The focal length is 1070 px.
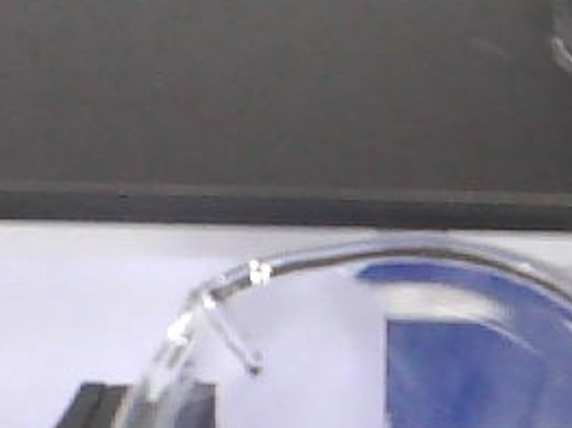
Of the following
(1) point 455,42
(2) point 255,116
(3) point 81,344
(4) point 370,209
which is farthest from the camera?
(3) point 81,344

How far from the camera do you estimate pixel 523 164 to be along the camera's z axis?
1.820ft

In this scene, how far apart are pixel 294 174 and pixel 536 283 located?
0.436m

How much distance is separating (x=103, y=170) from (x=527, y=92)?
0.240 metres

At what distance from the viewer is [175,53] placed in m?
0.658

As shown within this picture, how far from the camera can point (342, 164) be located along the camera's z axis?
0.556m

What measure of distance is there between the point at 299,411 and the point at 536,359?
29 millimetres

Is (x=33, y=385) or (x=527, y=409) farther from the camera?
(x=33, y=385)

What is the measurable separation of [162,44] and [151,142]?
0.352 ft

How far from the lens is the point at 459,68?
0.630 metres

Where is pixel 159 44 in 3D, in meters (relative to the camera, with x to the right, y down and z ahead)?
(-0.076, -0.104, 0.666)

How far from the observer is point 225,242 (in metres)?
0.574

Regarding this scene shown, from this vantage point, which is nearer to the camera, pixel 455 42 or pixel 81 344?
pixel 455 42

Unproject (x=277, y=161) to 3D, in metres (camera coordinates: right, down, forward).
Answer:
(-0.005, -0.027, 0.561)

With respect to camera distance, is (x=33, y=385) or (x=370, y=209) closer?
(x=370, y=209)

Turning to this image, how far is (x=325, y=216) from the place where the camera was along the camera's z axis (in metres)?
0.549

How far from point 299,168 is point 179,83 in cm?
11.3

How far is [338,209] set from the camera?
0.544 m

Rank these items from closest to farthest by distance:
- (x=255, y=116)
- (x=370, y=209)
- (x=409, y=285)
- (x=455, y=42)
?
(x=409, y=285) → (x=370, y=209) → (x=255, y=116) → (x=455, y=42)

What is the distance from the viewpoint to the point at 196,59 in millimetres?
649

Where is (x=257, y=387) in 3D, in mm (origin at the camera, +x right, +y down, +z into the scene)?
(-3, 20, 127)

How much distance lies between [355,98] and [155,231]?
0.135 meters

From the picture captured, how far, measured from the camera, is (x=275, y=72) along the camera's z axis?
0.634 meters
